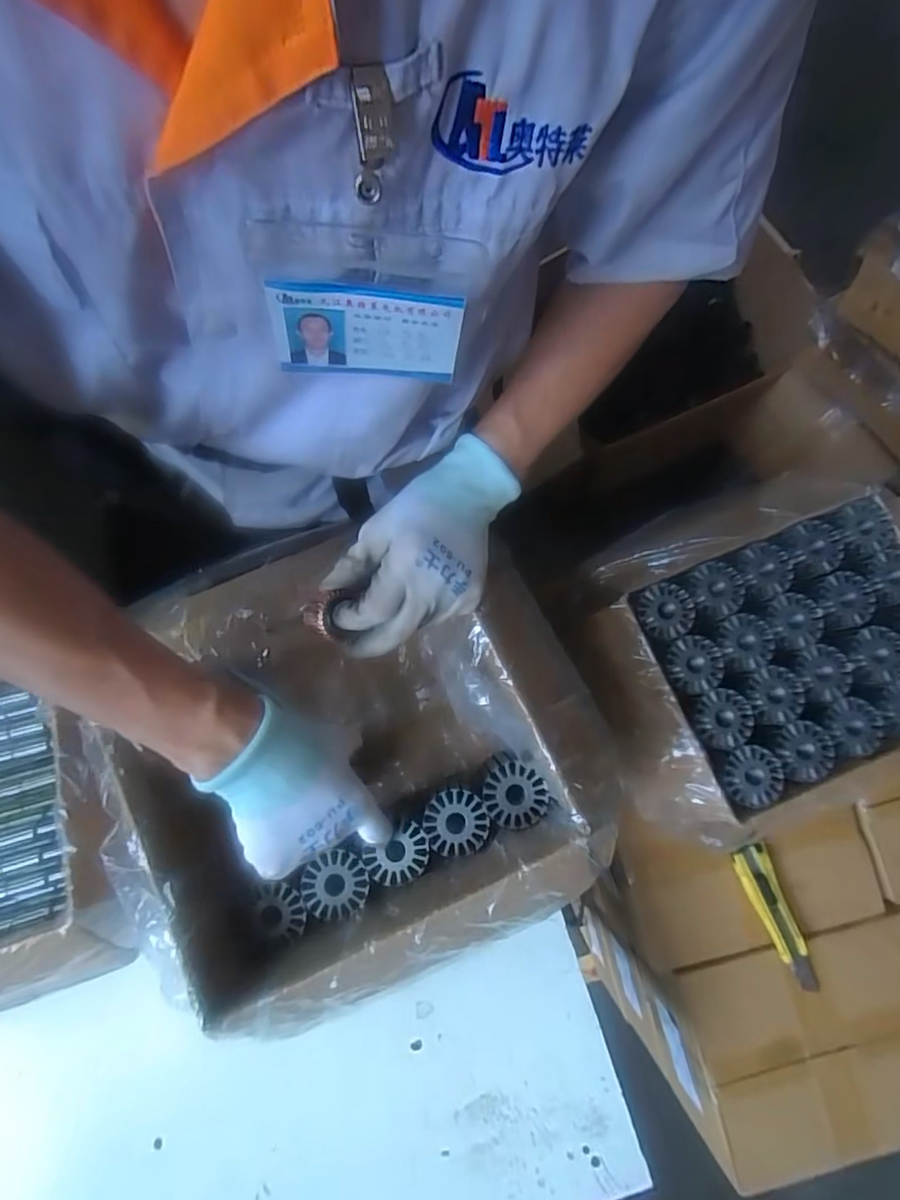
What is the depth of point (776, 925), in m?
0.631
